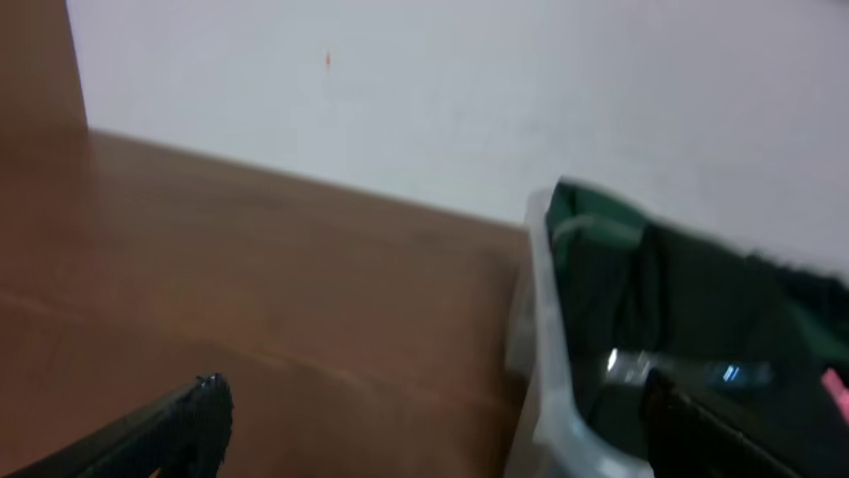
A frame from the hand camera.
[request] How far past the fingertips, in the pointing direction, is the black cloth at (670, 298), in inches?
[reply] About 4.6 in.
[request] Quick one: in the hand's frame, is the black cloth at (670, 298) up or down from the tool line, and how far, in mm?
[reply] Move the gripper 53 mm down.
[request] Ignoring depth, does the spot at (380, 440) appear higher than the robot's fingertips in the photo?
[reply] No.
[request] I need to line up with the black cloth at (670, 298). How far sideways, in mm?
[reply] It's 127 mm to the right.
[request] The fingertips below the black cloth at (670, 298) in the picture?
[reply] Yes.
